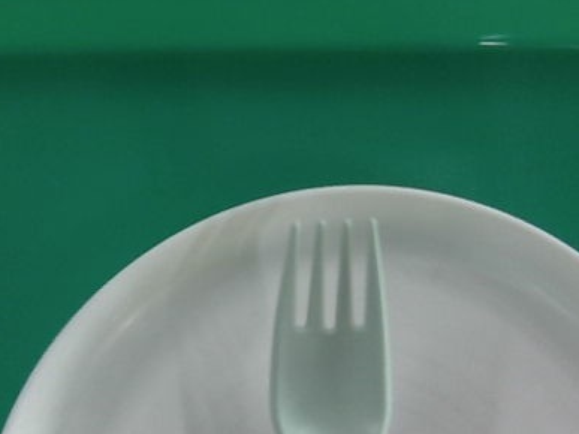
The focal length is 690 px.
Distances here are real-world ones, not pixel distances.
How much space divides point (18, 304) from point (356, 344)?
0.298 feet

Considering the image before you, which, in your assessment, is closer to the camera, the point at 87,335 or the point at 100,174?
the point at 87,335

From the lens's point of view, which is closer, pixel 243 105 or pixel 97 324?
pixel 97 324

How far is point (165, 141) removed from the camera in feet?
0.620

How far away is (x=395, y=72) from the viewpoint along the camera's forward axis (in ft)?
0.633

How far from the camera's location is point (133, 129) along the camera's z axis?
189 mm

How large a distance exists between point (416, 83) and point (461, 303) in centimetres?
6.2

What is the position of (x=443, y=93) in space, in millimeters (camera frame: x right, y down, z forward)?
(43, -34, 194)

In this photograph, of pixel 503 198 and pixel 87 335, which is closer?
pixel 87 335

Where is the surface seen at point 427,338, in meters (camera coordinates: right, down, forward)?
(0.037, 0.032, 0.184)

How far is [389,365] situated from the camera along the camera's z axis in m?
0.171

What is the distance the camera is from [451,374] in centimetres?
18.5

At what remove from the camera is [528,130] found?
195 mm

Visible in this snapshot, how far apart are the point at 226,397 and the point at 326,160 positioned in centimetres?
6.9

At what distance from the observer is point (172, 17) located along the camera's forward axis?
17.6 cm

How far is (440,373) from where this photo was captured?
0.185m

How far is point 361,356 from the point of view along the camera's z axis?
17.1 cm

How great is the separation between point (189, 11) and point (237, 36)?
0.052 feet

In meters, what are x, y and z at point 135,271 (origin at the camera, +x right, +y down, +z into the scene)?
(-0.037, 0.013, 0.165)

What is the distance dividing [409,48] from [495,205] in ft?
0.163

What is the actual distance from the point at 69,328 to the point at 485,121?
123mm
